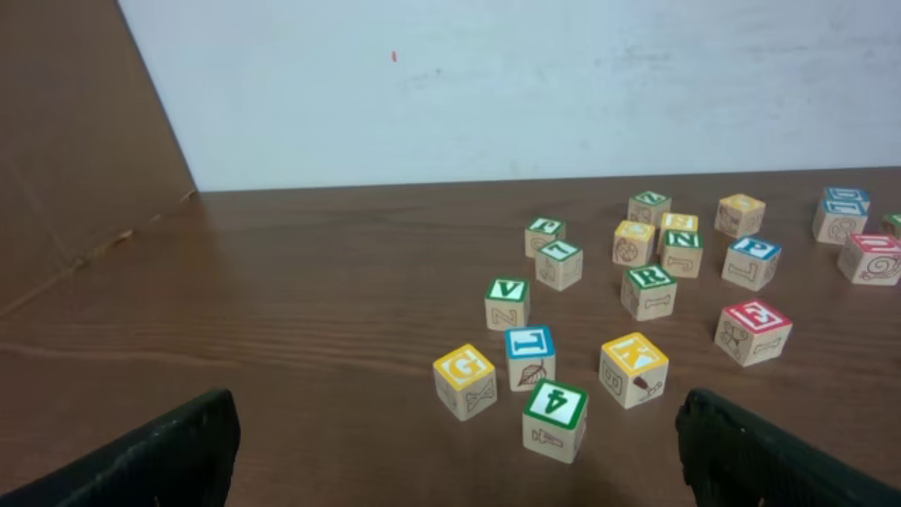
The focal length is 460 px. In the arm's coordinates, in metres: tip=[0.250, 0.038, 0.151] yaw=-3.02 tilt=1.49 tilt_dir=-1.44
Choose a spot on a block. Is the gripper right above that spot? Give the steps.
Block: at (555, 414)
Spot straight below the gripper: below the image
Gap right in the image ≈ 0.045 m
Gap up in the image ≈ 0.106 m
Image right, in the arm's axes = (cos(yaw), sin(yaw)) = (cos(-3.02), sin(-3.02)) = (-0.993, -0.121)
Image up, in the arm's axes = (-sin(yaw), cos(yaw)) = (0.121, -0.993)
Move = gap right × image right + gap up × image up = 0.045 × (-0.993, -0.121) + 0.106 × (0.121, -0.993) = (-0.032, -0.111) m
Target = tip + move = (0.250, 0.038) + (-0.032, -0.111) = (0.218, -0.073) m
Length of the move = √((-0.032)² + (-0.111)²) = 0.116 m
Lined up (within 0.02 m)? 0.116 ≥ 0.02, so no
